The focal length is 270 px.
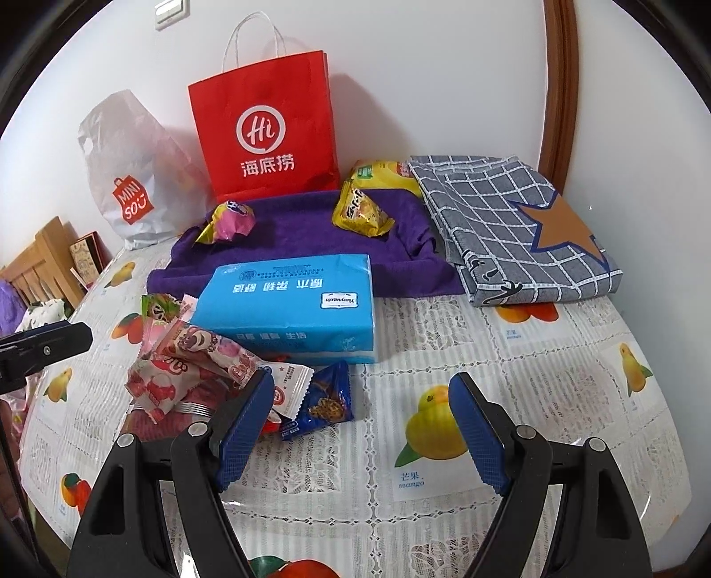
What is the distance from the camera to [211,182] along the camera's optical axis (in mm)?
403

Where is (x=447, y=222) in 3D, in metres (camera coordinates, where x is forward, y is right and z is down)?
(0.301, 0.101, -0.094)

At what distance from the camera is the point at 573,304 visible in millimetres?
263

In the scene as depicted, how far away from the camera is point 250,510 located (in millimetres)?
137

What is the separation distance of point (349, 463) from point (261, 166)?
43.4 centimetres

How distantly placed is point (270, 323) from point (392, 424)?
0.381ft

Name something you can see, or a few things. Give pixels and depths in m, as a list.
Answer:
- yellow packet (382, 174): 0.439 m
- folded grey checked cloth (511, 222): 0.347 m

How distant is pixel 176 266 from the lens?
299 mm

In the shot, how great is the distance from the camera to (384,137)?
46.5 cm

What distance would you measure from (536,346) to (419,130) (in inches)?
17.60

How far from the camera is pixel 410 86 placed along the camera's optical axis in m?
0.39

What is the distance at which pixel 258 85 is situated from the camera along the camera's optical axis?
11.52 inches

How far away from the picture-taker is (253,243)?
37.3cm

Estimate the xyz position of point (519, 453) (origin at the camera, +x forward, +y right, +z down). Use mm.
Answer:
(63, 47, 45)

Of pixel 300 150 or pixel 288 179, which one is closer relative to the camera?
pixel 300 150

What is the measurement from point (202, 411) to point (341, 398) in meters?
0.11

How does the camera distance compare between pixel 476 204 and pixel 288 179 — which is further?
pixel 288 179

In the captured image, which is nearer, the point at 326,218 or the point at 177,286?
the point at 177,286
